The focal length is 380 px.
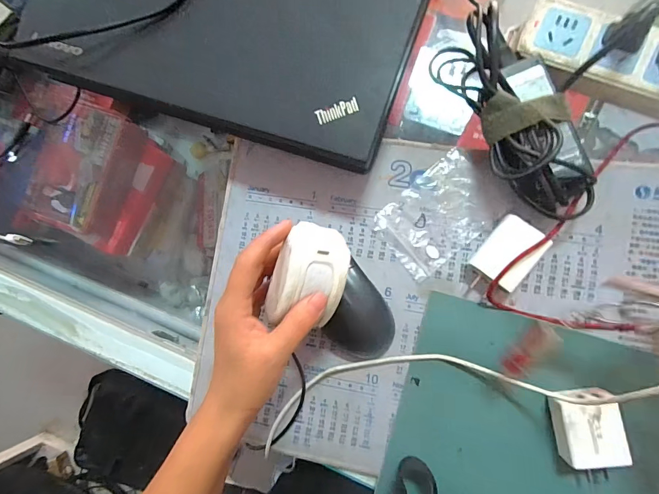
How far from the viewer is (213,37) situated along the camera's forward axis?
30.5 centimetres

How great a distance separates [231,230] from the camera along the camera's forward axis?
14.04 inches

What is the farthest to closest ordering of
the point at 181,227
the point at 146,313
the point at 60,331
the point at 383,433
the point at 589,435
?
1. the point at 181,227
2. the point at 146,313
3. the point at 60,331
4. the point at 383,433
5. the point at 589,435

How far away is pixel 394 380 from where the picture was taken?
1.093ft

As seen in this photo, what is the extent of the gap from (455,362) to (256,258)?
19.3 centimetres

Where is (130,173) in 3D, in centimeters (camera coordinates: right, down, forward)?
(-26.5, -9.8, 49.4)

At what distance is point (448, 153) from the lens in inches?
13.38

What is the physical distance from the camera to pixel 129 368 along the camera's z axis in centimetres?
36.9

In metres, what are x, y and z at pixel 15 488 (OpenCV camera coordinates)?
(-0.932, 0.716, 1.084)

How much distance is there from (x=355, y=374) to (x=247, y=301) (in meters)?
0.138

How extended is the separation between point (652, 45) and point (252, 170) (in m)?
0.334

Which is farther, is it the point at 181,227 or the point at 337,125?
the point at 181,227

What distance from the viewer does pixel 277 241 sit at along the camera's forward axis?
10.02 inches

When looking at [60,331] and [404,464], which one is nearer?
[404,464]

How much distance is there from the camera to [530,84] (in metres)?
0.296

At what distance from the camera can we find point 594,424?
0.940ft

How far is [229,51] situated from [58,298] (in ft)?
0.998

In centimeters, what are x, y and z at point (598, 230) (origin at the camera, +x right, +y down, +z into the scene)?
(21.9, -1.3, 32.0)

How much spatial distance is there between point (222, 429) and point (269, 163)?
9.04 inches

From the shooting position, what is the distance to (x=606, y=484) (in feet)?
1.004

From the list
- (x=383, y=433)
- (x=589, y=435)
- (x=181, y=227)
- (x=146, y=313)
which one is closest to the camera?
(x=589, y=435)

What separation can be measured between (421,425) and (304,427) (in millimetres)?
101
